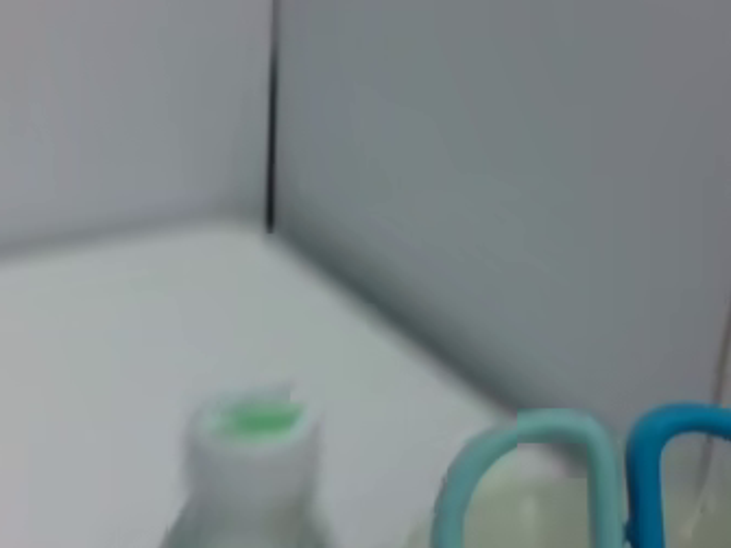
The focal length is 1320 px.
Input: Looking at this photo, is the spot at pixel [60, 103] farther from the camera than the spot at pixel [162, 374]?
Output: Yes.
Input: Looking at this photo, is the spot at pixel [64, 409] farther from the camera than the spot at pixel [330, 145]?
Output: No.
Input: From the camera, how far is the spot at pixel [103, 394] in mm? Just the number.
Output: 640
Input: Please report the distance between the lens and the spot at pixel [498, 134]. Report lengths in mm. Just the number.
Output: 650
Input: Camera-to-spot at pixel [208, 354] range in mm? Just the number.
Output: 680
